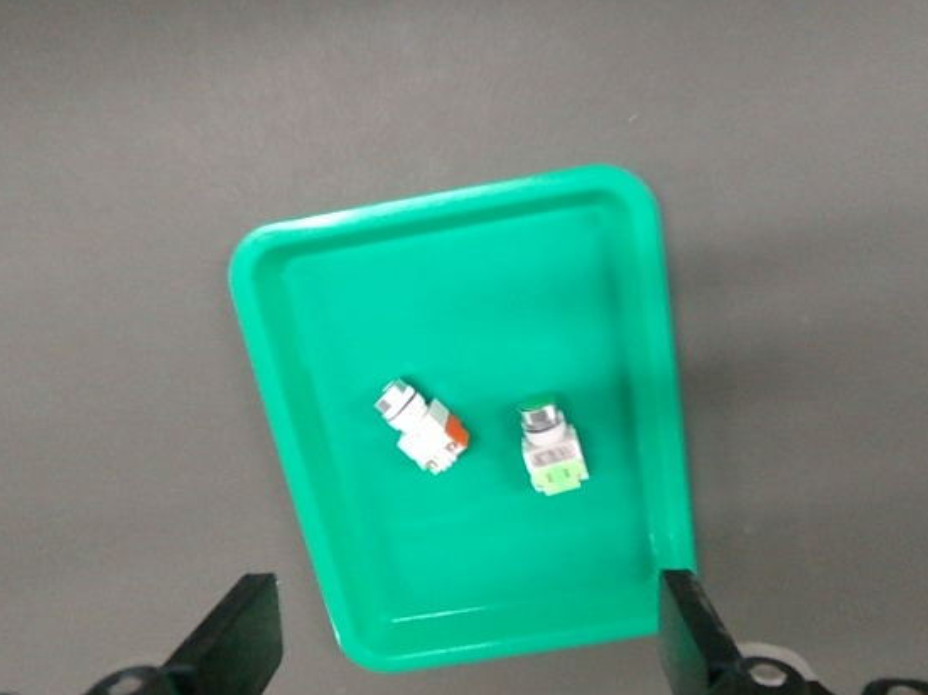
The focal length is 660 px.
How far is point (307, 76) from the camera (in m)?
0.39
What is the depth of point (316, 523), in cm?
44.3
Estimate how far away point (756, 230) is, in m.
0.42
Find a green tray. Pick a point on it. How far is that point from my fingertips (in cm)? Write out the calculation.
Where the fingertips would meet: at (471, 615), depth ≈ 16.4 cm
Green tray: at (495, 294), depth ≈ 43.0 cm
Forward = object depth − fingertip depth = 43.0 − 16.4 = 26.6 cm
Right of the fingertips ≈ -0.1 cm
Down from the fingertips ≈ -11.1 cm
Distance = √(forward² + right² + down²) = √(26.6² + (-0.1)² + (-11.1)²) = 28.8 cm
